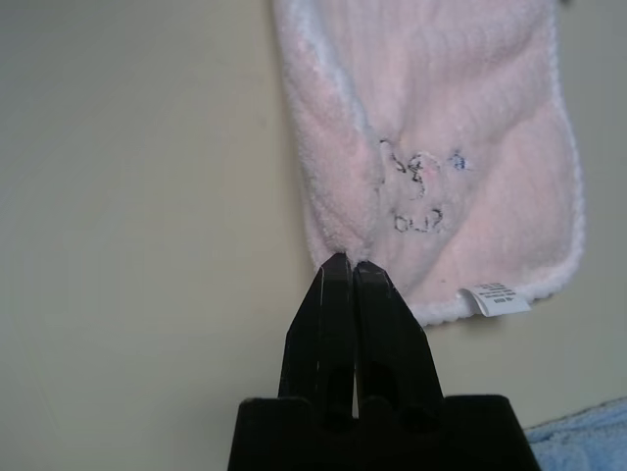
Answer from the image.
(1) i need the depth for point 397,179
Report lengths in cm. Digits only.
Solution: 18.2
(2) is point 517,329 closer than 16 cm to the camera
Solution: No
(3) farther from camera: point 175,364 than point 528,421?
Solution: No
